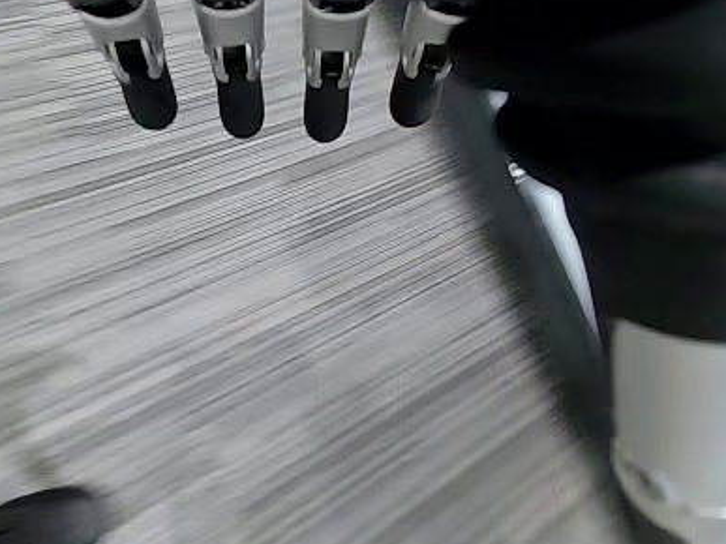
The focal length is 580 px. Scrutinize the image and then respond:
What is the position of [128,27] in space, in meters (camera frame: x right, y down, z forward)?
(-0.048, -0.050, 0.116)

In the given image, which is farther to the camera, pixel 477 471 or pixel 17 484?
pixel 477 471

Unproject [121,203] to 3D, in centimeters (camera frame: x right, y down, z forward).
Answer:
(-26.2, -7.4, 61.3)

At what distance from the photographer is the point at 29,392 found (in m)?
0.541

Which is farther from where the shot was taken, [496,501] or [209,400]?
[496,501]

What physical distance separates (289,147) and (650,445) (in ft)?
2.121

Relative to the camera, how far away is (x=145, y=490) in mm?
572

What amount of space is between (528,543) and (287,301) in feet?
1.441

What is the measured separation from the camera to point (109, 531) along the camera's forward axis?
552mm

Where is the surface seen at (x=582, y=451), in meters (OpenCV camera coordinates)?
(0.302, 0.248, 0.843)

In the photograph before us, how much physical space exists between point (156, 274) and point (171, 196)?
0.092 m

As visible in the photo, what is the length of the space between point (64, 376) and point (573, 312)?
579 mm

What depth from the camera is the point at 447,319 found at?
2.559 ft

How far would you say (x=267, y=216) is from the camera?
0.689 metres

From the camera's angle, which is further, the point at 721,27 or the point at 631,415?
the point at 631,415

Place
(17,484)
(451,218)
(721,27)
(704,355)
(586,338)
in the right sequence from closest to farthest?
(721,27) < (704,355) < (17,484) < (586,338) < (451,218)

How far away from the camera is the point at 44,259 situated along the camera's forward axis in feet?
1.865

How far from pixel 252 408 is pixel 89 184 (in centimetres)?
29.8

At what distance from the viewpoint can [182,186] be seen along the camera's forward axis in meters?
0.648

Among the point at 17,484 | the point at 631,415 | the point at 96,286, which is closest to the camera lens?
the point at 631,415

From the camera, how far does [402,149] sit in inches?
31.41

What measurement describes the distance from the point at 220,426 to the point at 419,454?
0.250 metres

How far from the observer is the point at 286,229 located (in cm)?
69.7
